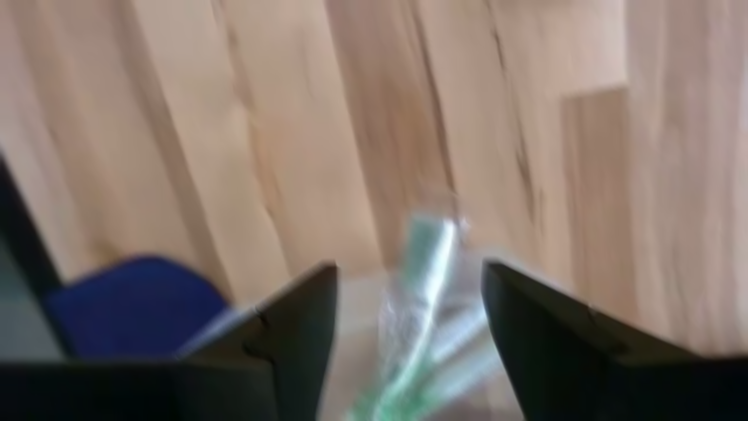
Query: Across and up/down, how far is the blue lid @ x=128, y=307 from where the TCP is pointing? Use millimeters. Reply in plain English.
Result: Aligning the claw with the blue lid @ x=128, y=307 in the gripper's own frame takes 153mm left and 69mm down.
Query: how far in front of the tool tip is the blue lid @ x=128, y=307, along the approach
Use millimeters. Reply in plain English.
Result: For the fingertips to be even with the blue lid @ x=128, y=307, the arm must advance 82mm.
